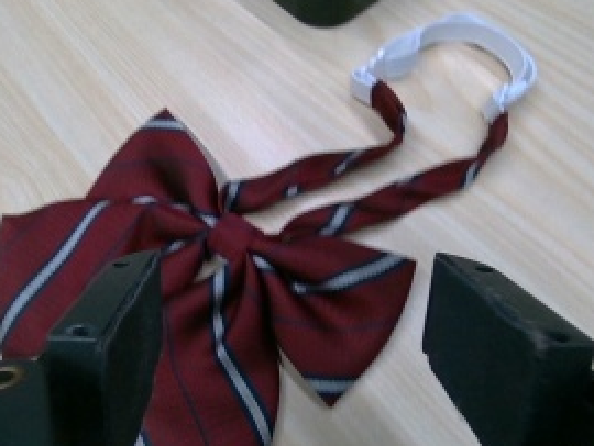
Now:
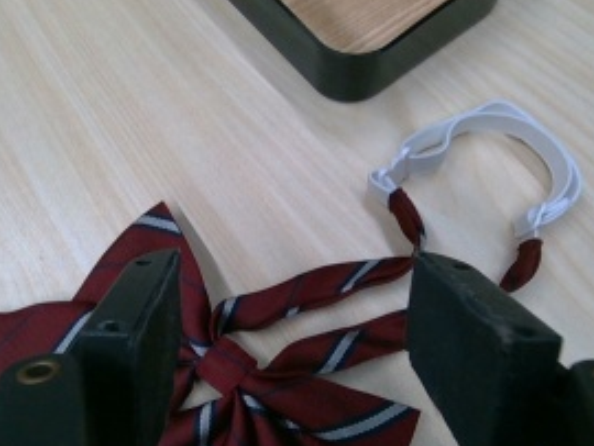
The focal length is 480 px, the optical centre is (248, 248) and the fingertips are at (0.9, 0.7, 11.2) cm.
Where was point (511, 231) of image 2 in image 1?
[480, 118]
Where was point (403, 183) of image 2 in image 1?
[382, 78]
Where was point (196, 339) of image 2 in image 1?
[207, 211]
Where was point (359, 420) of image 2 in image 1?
[362, 268]
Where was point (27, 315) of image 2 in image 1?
[39, 215]
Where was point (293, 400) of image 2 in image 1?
[300, 259]
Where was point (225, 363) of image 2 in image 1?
[234, 234]
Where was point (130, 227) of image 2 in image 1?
[137, 132]
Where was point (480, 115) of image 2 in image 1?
[444, 23]
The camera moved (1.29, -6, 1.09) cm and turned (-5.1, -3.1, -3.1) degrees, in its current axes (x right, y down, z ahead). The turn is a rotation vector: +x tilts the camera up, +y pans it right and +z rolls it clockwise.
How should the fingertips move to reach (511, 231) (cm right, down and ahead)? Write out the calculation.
Same point in image 1: (480, 118)
Lens distortion: small
Corrected for the turn = (480, 118) rotated by (5.1, 3.1, 3.1) degrees = (528, 81)
Parallax in y = 81 - 231 = -150 px
Pixels from centre = 81 - 248 = -167 px
Depth = (focal length * move down - pixels from centre * move ahead) / parallax = (480 * (-6) - (-167) * 1.09) / (-150) = (-2880 - (-182.03)) / (-150) = -2697.97 / (-150) = 18.0 cm
Right of the camera = (x - centre x) * depth / focal length = (511 - 248) * 18.0 / 480 = 9.9 cm
Down from the camera = (y - centre y) * depth / focal length = (231 - 248) * 18.0 / 480 = -0.6 cm
From the fingertips = (right, down, depth) - fingertips = (9.9, -0.6, 18.0) - (0.9, 0.7, 11.2) = (9.0, -1.3, 6.8) cm
Between the fingers? no
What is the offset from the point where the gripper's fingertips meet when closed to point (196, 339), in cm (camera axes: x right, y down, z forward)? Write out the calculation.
Same point in image 1: (207, 211)
Lens distortion: small
Corrected for the turn = (207, 211) rotated by (5.1, 3.1, 3.1) degrees = (236, 166)
Parallax in y = 166 - 339 = -173 px
Pixels from centre = 166 - 248 = -82 px
Depth = (focal length * move down - pixels from centre * move ahead) / parallax = (480 * (-6) - (-82) * 1.09) / (-173) = (-2880 - (-89.38)) / (-173) = -2790.62 / (-173) = 16.1 cm
Right of the camera = (x - centre x) * depth / focal length = (196 - 248) * 16.1 / 480 = -1.7 cm
Down from the camera = (y - centre y) * depth / focal length = (339 - 248) * 16.1 / 480 = 3.1 cm
From the fingertips = (right, down, depth) - fingertips = (-1.7, 3.1, 16.1) - (0.9, 0.7, 11.2) = (-2.6, 2.4, 4.9) cm
Between the fingers? no
